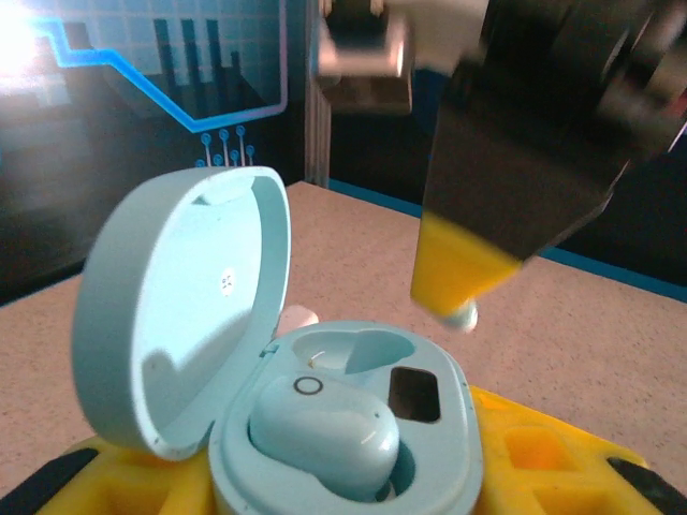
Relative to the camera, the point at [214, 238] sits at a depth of 7 centimetres.
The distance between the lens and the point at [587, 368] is 44 centimetres.
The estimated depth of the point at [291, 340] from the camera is 8 centimetres.
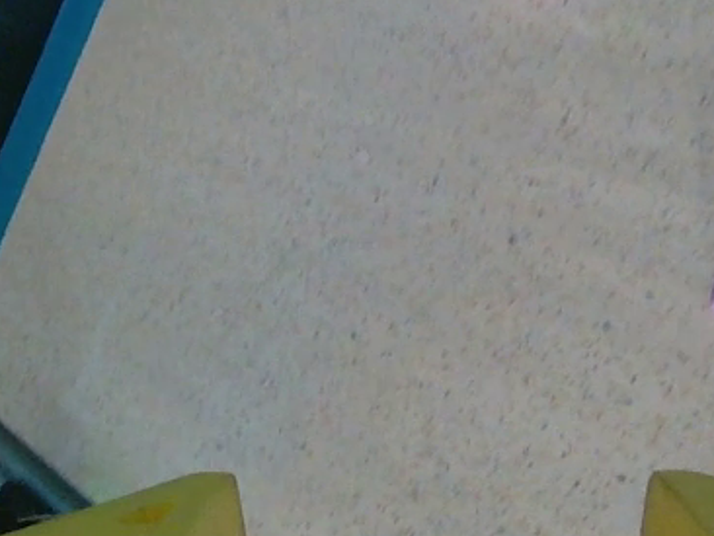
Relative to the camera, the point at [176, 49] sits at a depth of 62 centimetres.
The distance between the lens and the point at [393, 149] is 48 centimetres.
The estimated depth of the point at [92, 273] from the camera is 62 centimetres.
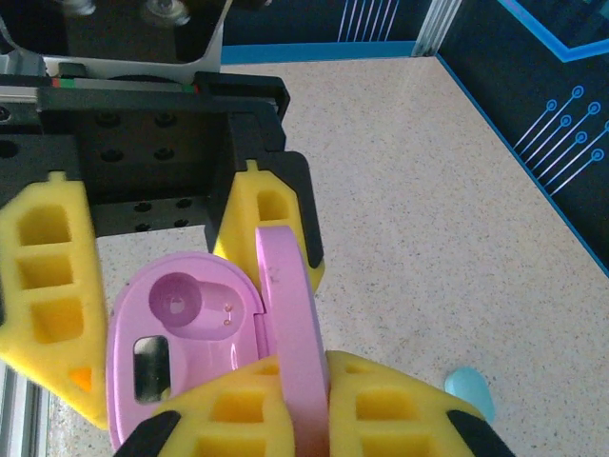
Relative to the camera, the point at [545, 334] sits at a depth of 46 centimetres.
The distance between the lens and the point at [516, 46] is 64 centimetres.
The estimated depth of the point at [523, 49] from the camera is 63 centimetres.
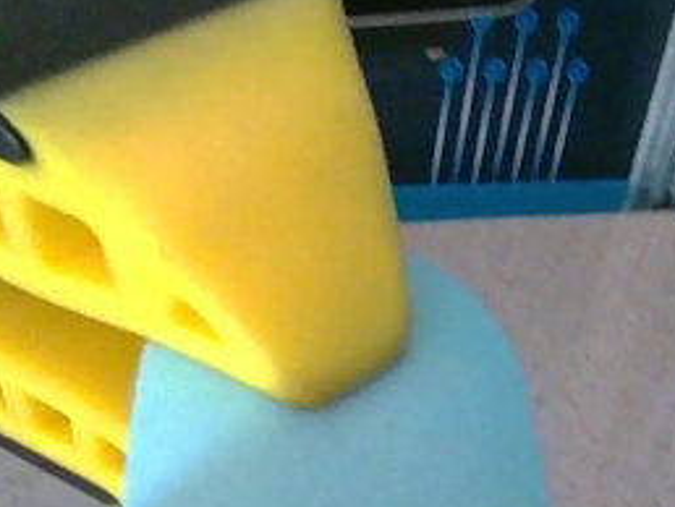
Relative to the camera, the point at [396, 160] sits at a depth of 84 centimetres.
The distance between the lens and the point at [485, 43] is 81 centimetres.
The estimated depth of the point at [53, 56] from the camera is 9 centimetres.
